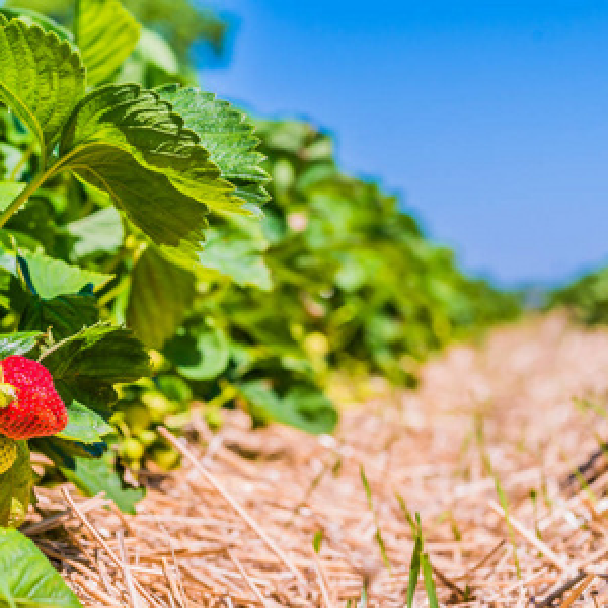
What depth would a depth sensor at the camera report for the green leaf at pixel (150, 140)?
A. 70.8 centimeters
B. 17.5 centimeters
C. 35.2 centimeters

C. 35.2 centimeters

